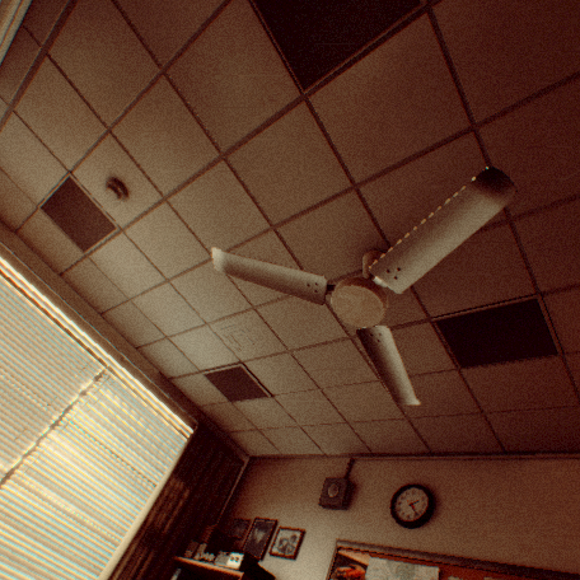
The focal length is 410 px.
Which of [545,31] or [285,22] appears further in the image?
[285,22]

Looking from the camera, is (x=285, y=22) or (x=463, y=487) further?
(x=463, y=487)

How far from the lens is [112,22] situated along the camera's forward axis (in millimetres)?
2481

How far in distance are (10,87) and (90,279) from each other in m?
1.72

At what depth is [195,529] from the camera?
4400mm

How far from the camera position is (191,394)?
4.99 metres

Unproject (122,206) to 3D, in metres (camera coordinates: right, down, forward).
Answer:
(-1.31, -0.64, 3.37)

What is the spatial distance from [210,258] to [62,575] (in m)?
3.36

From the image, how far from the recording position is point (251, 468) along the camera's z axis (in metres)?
5.31

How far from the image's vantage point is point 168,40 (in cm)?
241

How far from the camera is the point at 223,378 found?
441 cm

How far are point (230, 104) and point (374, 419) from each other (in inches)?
115

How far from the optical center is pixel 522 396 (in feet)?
9.65

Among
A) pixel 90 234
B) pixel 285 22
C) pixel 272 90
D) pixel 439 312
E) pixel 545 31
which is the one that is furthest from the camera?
pixel 90 234

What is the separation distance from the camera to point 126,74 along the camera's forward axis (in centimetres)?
264

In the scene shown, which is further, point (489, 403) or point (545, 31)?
point (489, 403)

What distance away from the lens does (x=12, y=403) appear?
3.85 meters

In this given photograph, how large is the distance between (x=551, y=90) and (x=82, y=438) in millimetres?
4739

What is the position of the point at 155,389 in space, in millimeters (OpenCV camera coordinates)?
(-1587, 1206, 4794)

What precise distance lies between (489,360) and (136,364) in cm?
365

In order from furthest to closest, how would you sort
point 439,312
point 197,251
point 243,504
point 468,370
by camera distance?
point 243,504 → point 197,251 → point 468,370 → point 439,312

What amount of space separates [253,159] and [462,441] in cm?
298

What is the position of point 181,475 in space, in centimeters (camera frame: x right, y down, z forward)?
(-125, 214, 451)
